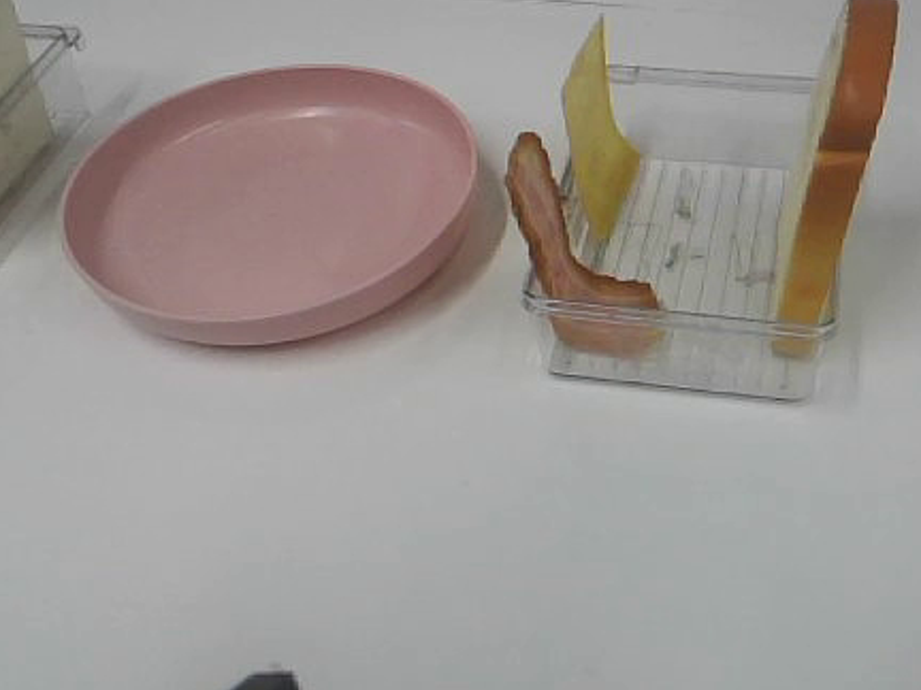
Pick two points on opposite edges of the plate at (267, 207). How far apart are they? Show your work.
Actual size ≈ 19.8 cm
Opposite edges: (64, 241), (476, 172)
Size in pixels = √((476 - 64)² + (241 - 172)²) = 418 px
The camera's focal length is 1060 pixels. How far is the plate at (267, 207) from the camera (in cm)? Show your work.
Depth = focal length × actual size / size in pixels = 1060 × 19.8 / 418 = 50.2 cm
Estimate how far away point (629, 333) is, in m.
0.457
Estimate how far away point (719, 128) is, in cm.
56.9
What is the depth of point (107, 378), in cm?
49.0
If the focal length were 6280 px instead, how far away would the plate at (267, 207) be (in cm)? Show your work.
Depth = focal length × actual size / size in pixels = 6280 × 19.8 / 418 = 297.5 cm
